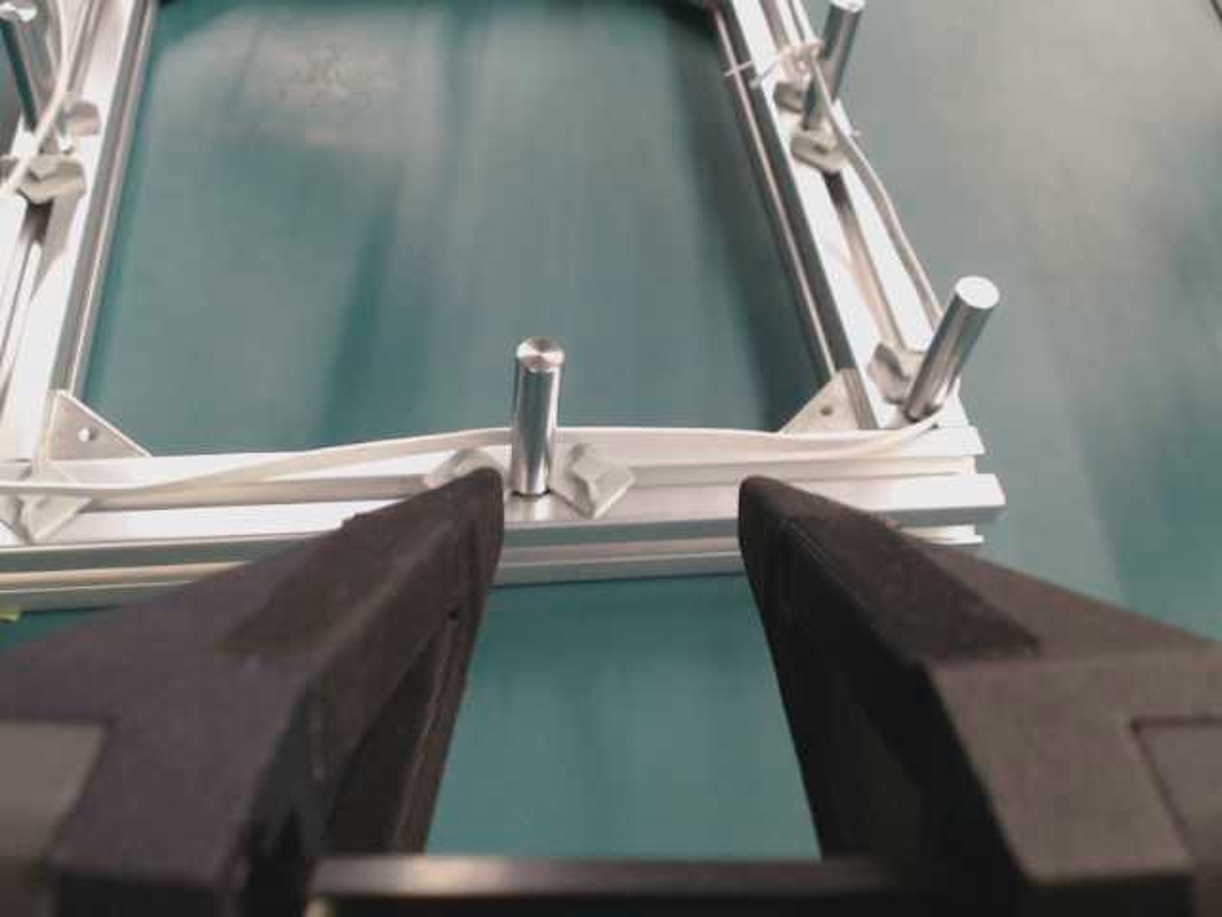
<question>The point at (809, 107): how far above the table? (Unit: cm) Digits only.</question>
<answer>3.7</answer>
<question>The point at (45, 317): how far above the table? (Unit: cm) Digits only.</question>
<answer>2.3</answer>
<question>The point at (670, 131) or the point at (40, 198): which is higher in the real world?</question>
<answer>point at (40, 198)</answer>
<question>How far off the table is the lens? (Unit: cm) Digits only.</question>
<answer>29.7</answer>
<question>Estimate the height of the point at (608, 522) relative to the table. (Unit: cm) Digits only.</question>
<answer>2.5</answer>
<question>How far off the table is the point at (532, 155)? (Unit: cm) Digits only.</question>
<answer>0.0</answer>
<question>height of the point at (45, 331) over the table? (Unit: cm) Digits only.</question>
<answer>2.3</answer>
